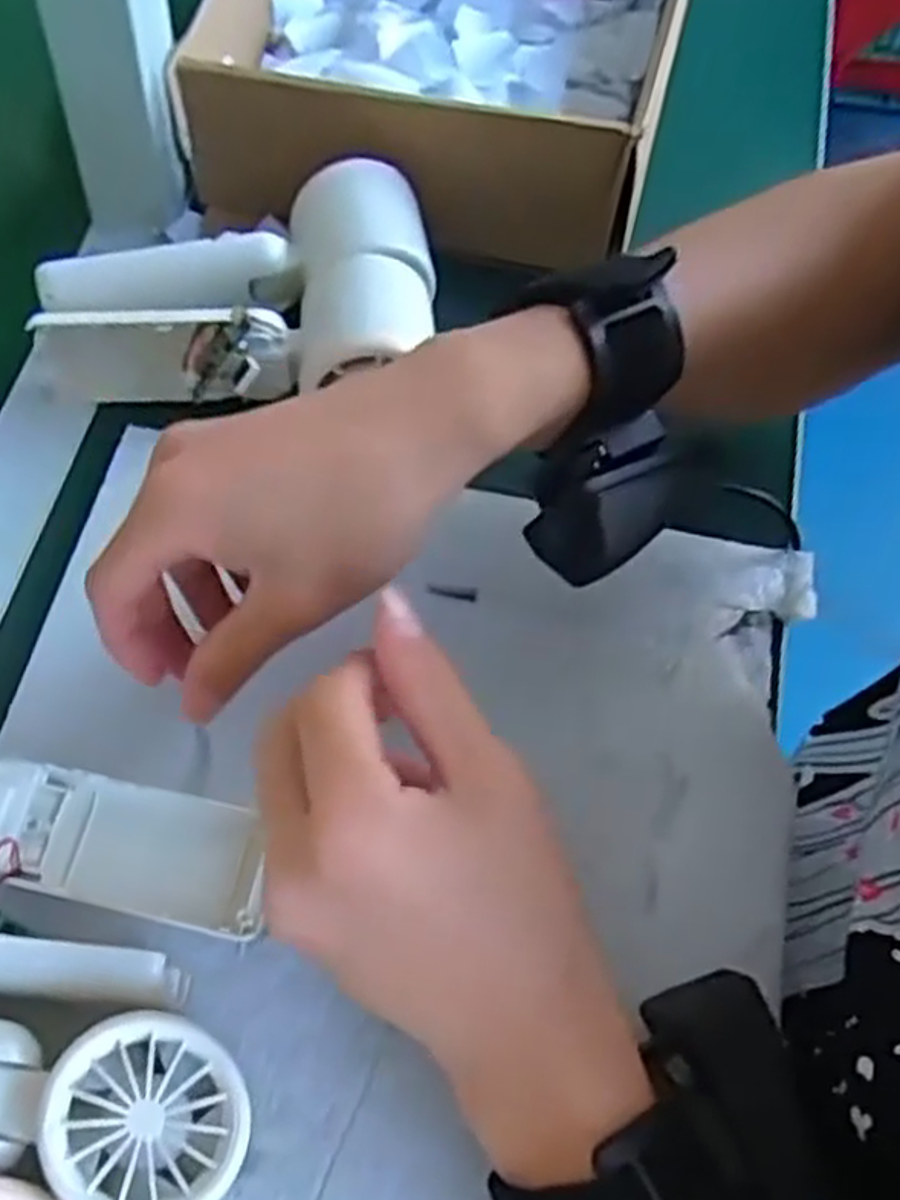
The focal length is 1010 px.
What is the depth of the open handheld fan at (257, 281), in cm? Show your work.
Endpoints: (47, 370), (427, 238)
Actual size ≈ 17.2 cm
Size in the image = sqrt((427 - 47)^2 + (370 - 238)^2) = 402 px
Distance from the camera = focal length * actual size / size in the image = 1010 * 17.2 / 402 = 43.2 cm
